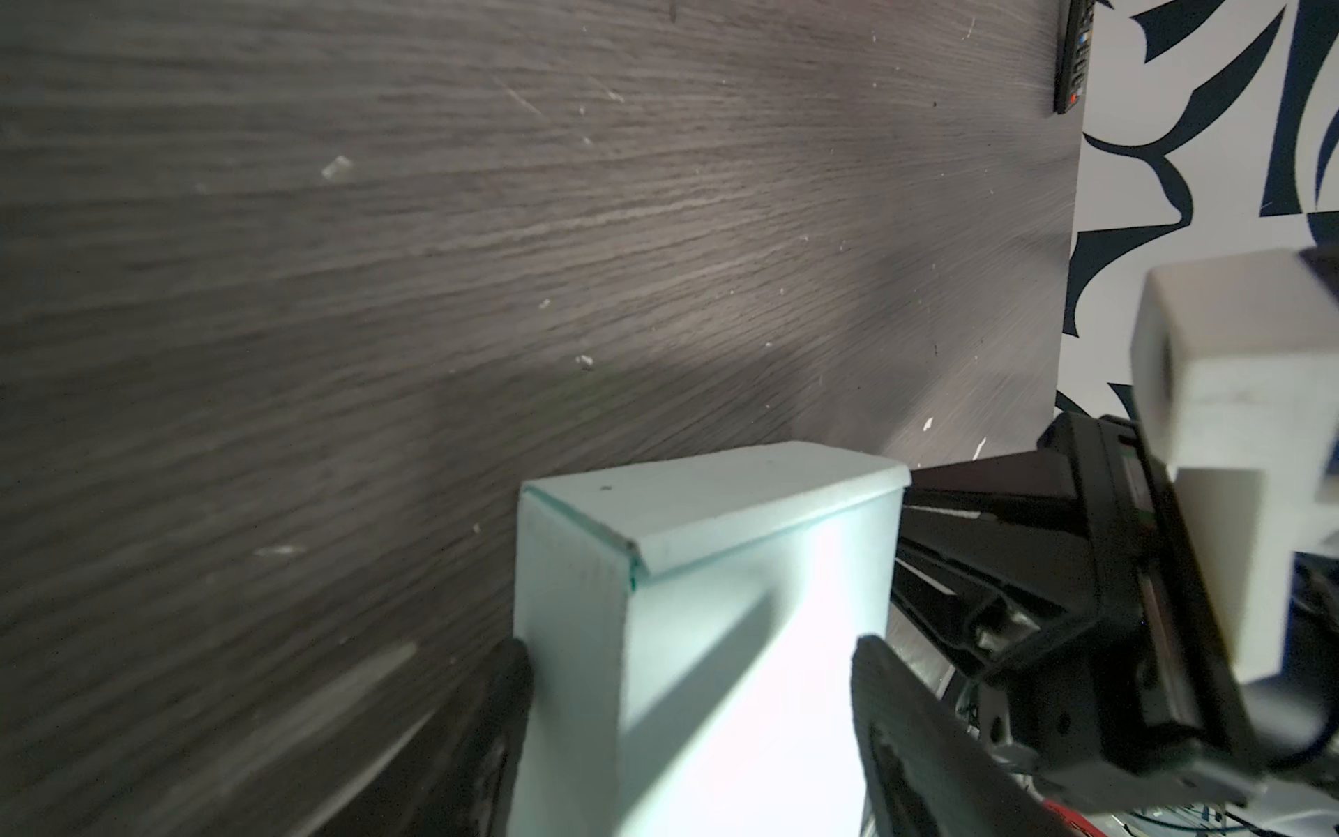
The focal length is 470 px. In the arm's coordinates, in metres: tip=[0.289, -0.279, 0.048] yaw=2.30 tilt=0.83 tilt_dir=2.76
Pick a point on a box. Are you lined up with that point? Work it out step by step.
Box: at (724, 651)
Going straight down, the gripper lands at: (682, 667)
Offset right in the picture ≈ 0.001 m
Offset up in the picture ≈ 0.009 m
Picture right, in the arm's axes = (cos(yaw), sin(yaw)) = (cos(2.30), sin(2.30)) = (-0.666, 0.746)
Picture up, in the arm's axes = (-sin(yaw), cos(yaw)) = (-0.746, -0.666)
Move = offset right × picture right + offset up × picture up = 0.001 × (-0.666, 0.746) + 0.009 × (-0.746, -0.666) = (-0.007, -0.005) m
Goal = tip + move = (0.289, -0.279) + (-0.007, -0.005) = (0.282, -0.284) m
Length of the move = √((-0.007)² + (-0.005)²) = 0.009 m
Lined up (within 0.02 m)? 0.009 < 0.02, so yes
